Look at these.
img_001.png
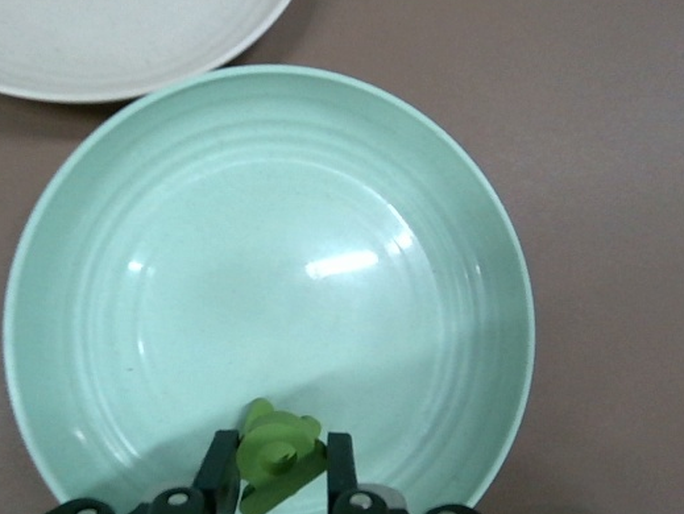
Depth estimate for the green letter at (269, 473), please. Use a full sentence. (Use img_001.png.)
Looking through the camera, the green letter at (269, 473) is about 15.9 cm away.
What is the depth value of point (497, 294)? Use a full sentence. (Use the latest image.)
Looking through the camera, point (497, 294) is about 21.9 cm away.
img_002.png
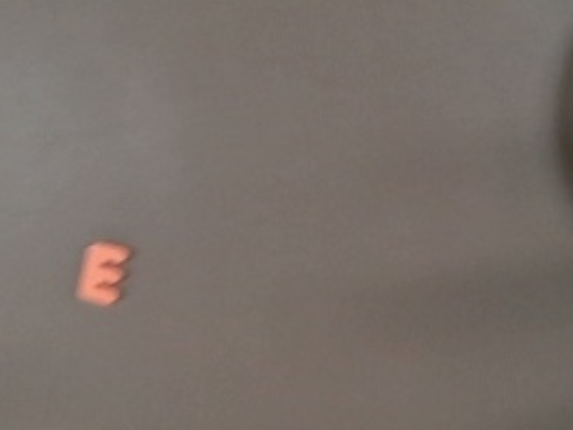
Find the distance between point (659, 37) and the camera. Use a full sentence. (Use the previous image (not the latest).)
Looking through the camera, point (659, 37) is about 28.9 cm away.
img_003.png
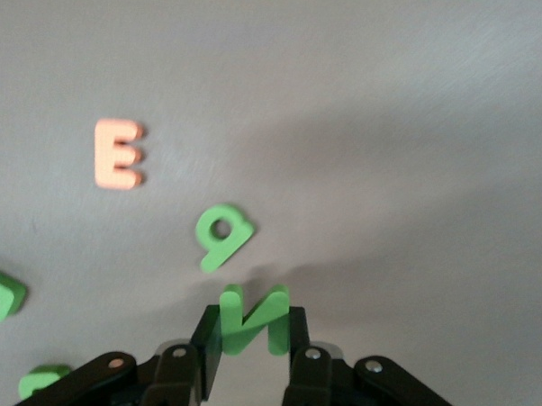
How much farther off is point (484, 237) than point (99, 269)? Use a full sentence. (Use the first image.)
Seen from the camera, point (484, 237) lies further off than point (99, 269) by about 3.5 cm.
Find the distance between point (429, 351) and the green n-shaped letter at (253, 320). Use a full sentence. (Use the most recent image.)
The estimated distance from the green n-shaped letter at (253, 320) to point (429, 351) is 10.3 cm.
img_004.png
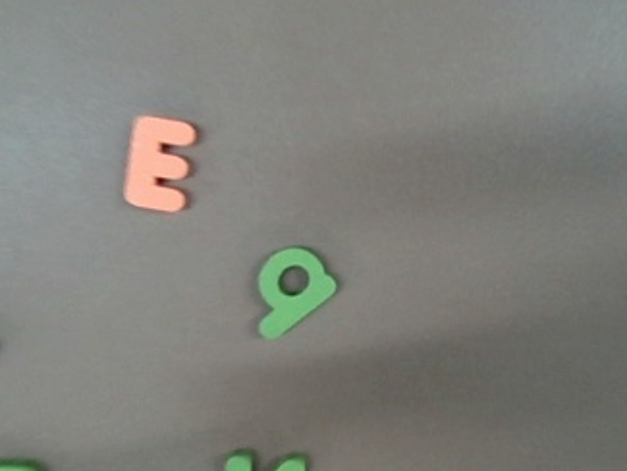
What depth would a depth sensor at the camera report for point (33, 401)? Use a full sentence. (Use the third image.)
The camera sees point (33, 401) at a depth of 9.3 cm.
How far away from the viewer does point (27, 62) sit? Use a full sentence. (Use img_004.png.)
Point (27, 62) lies at roughly 26.4 cm from the camera.
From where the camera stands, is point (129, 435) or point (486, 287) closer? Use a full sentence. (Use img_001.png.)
Comparing point (129, 435) and point (486, 287), the smaller distance from the camera belongs to point (129, 435).
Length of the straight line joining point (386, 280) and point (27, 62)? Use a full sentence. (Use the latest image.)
The Euclidean distance from point (386, 280) to point (27, 62) measures 14.9 cm.
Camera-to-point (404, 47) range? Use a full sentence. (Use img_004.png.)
From the lens, point (404, 47) is about 26.7 cm away.
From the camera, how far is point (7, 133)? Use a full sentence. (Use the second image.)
Point (7, 133) lies at roughly 45.7 cm from the camera.
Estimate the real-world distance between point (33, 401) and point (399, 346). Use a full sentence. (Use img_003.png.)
The distance of point (33, 401) from point (399, 346) is about 16.2 cm.
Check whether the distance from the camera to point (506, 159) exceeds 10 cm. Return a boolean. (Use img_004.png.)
true
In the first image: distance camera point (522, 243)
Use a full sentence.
Seen from the camera, point (522, 243) lies at a depth of 24.8 cm.
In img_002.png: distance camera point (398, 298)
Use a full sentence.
Point (398, 298) appears at a camera distance of 46.4 cm.
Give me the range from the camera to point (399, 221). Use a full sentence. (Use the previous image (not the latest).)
The camera is separated from point (399, 221) by 17.5 cm.
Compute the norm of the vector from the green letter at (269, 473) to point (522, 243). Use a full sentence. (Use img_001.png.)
The actual distance between the green letter at (269, 473) and point (522, 243) is close to 16.0 cm.
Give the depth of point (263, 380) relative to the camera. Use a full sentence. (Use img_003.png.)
From the lens, point (263, 380) is about 19.0 cm away.
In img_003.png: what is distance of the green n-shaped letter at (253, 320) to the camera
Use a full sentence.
The green n-shaped letter at (253, 320) appears at a camera distance of 14.9 cm.
